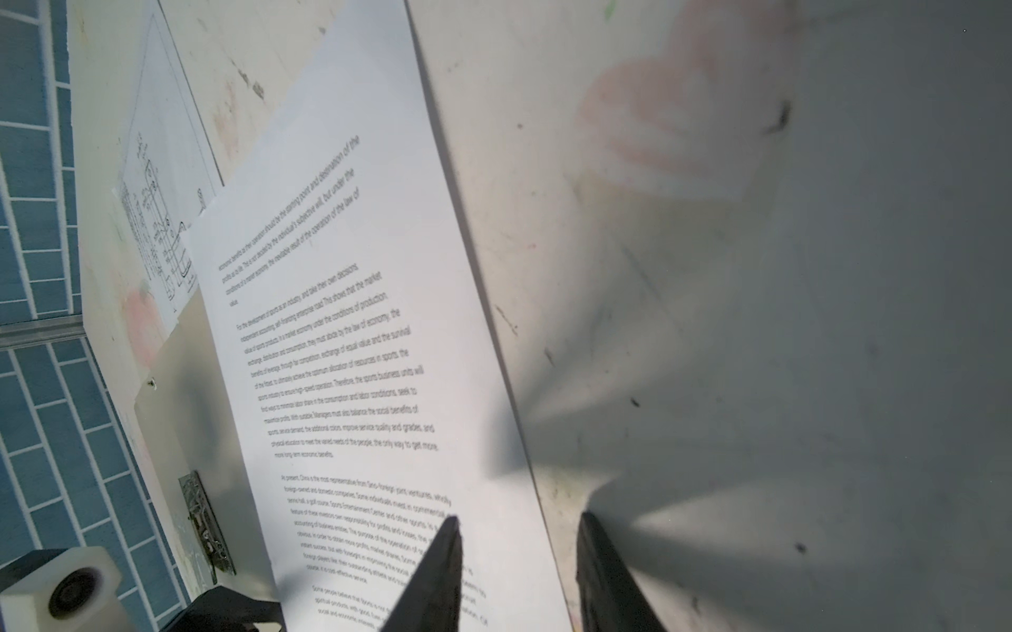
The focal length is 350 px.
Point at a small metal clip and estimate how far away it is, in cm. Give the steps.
Location: (206, 520)
Edges: (187, 474), (223, 572)
Span in the image = √((223 - 187)² + (572 - 474)²) = 104 px
True span ≈ 9.9 cm
Distance from the camera = focal length × true span / span in the image = 350 × 9.9 / 104 = 33.3 cm
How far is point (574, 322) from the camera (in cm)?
8.5
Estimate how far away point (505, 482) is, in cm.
10.9
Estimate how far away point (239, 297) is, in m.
0.194
